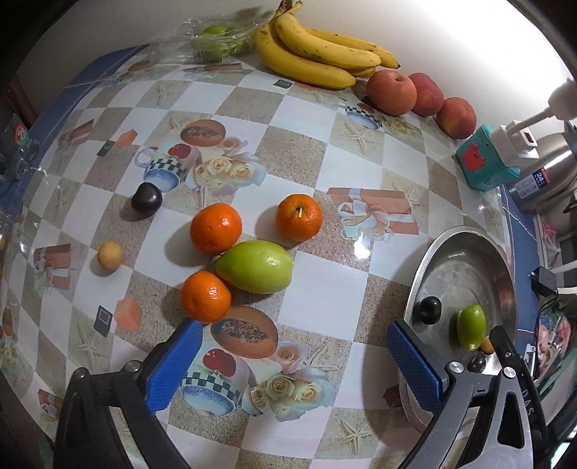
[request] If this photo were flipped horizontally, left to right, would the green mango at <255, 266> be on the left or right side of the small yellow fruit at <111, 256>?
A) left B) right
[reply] A) left
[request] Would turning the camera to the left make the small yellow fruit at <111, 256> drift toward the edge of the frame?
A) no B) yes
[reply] A) no
